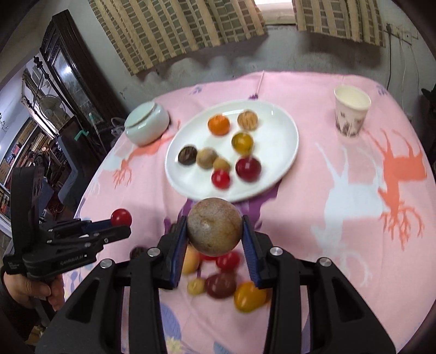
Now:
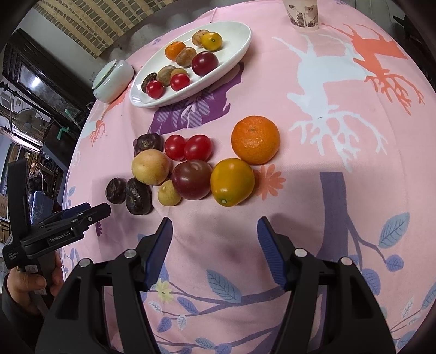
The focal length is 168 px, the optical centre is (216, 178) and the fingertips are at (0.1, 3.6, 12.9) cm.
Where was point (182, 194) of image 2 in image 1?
[210, 296]
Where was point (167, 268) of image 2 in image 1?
[181, 331]
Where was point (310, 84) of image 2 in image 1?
[333, 218]
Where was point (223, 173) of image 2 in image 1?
[245, 293]
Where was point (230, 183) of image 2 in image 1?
[249, 302]
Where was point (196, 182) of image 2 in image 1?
[222, 292]
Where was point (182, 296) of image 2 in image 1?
[189, 351]
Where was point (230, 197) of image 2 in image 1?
[247, 310]
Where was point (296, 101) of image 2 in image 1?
[316, 234]
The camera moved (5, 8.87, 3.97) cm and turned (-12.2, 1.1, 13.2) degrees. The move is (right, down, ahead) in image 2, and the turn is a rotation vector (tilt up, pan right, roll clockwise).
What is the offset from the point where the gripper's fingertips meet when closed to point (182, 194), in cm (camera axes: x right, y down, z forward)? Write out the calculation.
Same point in image 1: (210, 296)
Lens distortion: too large to triangulate
Depth by eye ≈ 15.4 cm
Right of the camera = (x - centre x) · depth / focal length = (182 - 216) · 15.4 / 168 = -3.1 cm
Down from the camera = (y - centre y) · depth / focal length = (194 - 178) · 15.4 / 168 = 1.5 cm
From the fingertips = (right, down, depth) - fingertips = (-3.1, 1.5, 15.4) - (0.1, 3.6, 12.9) = (-3.2, -2.1, 2.5) cm
Between the fingers? no
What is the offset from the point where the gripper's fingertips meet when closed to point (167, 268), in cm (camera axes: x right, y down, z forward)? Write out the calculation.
Same point in image 1: (181, 331)
Lens distortion: too large to triangulate
Depth by eye ≈ 16.6 cm
Right of the camera ≈ -5.6 cm
Down from the camera ≈ 10.3 cm
From the fingertips = (right, down, depth) - fingertips = (-5.6, 10.3, 16.6) - (0.1, 3.6, 12.9) = (-5.7, 6.7, 3.7) cm
Between the fingers? no
